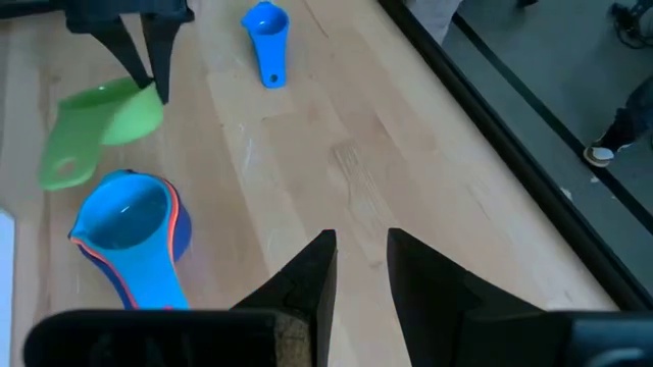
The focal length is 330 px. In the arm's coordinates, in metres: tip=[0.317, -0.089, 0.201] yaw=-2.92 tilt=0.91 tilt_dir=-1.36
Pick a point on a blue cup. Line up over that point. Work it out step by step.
Blue cup: at (130, 233)
Going straight down, the gripper lands at: (333, 333)
Error right in the picture ~ -0.184 m
Error up in the picture ~ 0.075 m
Picture right, in the arm's axes = (cos(yaw), sin(yaw)) = (cos(-2.92), sin(-2.92)) = (-0.976, -0.220)
Picture up, in the arm's axes = (-sin(yaw), cos(yaw)) = (0.220, -0.976)
Move = error right * picture right + error up * picture up = -0.184 * (-0.976, -0.220) + 0.075 * (0.220, -0.976) = (0.196, -0.033) m
Goal = tip + move = (0.317, -0.089) + (0.196, -0.033) = (0.513, -0.122) m
Length of the move = sqrt(0.196**2 + (-0.033)**2) = 0.199 m
Lined up before the move (within 0.02 m)? 0.199 >= 0.02, so no
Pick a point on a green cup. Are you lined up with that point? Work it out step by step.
Green cup: at (112, 113)
Going straight down, the gripper lands at: (333, 333)
Error right in the picture ~ -0.150 m
Error up in the picture ~ 0.110 m
Picture right, in the arm's axes = (cos(yaw), sin(yaw)) = (cos(-2.92), sin(-2.92)) = (-0.976, -0.220)
Picture up, in the arm's axes = (-sin(yaw), cos(yaw)) = (0.220, -0.976)
Move = error right * picture right + error up * picture up = -0.150 * (-0.976, -0.220) + 0.110 * (0.220, -0.976) = (0.171, -0.074) m
Goal = tip + move = (0.317, -0.089) + (0.171, -0.074) = (0.488, -0.163) m
Length of the move = sqrt(0.171**2 + (-0.074)**2) = 0.186 m
Lined up (within 0.02 m)? 0.186 >= 0.02, so no
